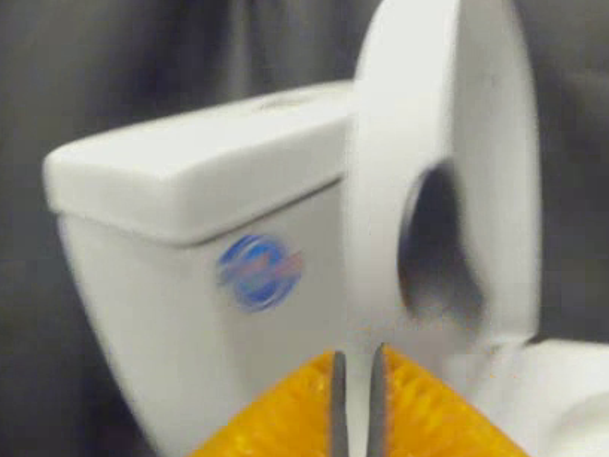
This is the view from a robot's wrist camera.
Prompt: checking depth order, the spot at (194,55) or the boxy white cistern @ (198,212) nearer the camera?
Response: The boxy white cistern @ (198,212).

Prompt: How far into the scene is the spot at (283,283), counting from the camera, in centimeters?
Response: 22.7 centimeters.

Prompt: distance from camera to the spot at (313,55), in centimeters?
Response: 65.7 centimeters.

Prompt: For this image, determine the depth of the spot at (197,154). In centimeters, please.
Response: 17.8 centimeters.

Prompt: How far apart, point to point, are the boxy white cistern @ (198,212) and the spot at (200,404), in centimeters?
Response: 13.0 centimeters.

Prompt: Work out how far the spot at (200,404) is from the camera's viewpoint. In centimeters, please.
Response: 24.0 centimeters.

